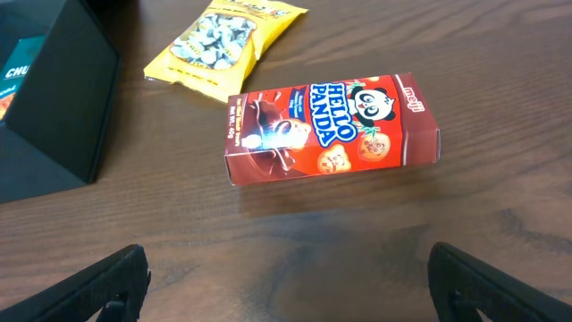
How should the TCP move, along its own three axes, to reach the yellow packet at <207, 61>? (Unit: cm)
Shift 7.5 cm to the left, 4.2 cm up and 22.1 cm forward.
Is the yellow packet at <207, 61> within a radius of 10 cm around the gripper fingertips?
No
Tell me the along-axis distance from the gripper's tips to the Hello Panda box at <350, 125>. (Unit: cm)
Around 11.2 cm to go.
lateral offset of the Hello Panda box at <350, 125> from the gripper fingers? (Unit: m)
My estimate is 0.044 m to the right.
